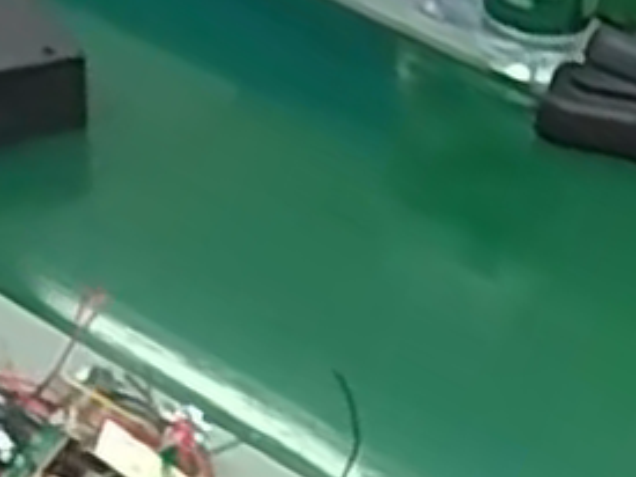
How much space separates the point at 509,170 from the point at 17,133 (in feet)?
0.89

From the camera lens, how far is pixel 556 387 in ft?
3.07

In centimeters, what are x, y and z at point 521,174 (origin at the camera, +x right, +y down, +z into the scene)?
(11.5, -3.6, 88.8)

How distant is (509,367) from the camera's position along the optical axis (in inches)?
37.26

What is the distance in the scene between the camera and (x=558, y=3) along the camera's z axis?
0.80 metres

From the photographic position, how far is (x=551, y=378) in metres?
0.93

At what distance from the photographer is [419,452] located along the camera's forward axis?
98.5 cm

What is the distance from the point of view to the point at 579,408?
3.047 feet

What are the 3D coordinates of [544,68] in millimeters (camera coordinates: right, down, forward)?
(122, -92, 846)

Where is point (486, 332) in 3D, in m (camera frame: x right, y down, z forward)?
(0.102, 0.056, 0.943)

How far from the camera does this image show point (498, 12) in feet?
2.71

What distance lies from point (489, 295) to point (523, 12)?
196 millimetres

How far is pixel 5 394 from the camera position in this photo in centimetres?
59.6

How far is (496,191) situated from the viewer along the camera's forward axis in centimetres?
89.8
